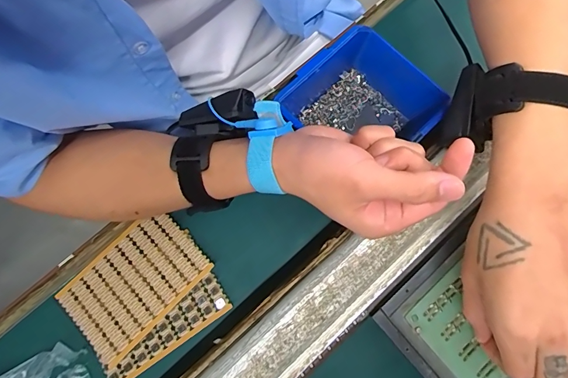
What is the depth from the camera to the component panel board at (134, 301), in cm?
35.6
